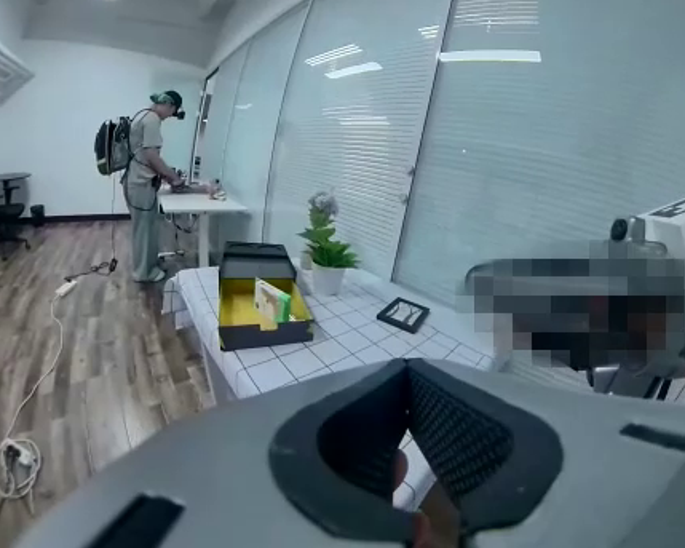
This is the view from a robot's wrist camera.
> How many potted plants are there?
One potted plant
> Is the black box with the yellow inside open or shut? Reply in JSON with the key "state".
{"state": "open"}
> From this vantage point, how far off is the container at (261, 310)? Report lengths in centimetres.
60.0
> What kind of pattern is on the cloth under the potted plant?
White with dark grid lines
> What's the range from the camera to the point at (216, 104)? Report lengths in centimetres.
251.0
